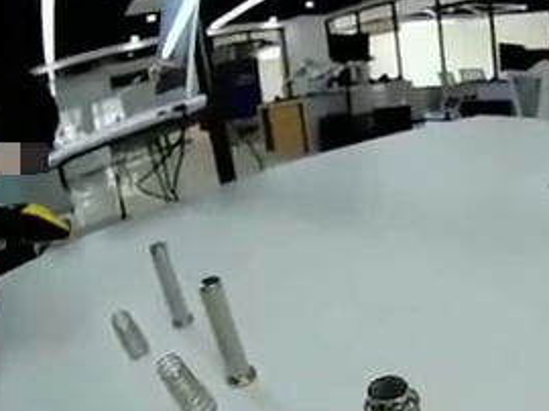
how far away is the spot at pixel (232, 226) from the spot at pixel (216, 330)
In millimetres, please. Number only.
297
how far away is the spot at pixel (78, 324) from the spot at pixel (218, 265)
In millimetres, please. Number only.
139
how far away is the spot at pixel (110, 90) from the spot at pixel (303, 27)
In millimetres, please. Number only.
2774
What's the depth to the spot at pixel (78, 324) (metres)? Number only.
0.336
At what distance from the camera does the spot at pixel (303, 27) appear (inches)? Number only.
229.2
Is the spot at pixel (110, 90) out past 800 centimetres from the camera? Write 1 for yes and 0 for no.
0
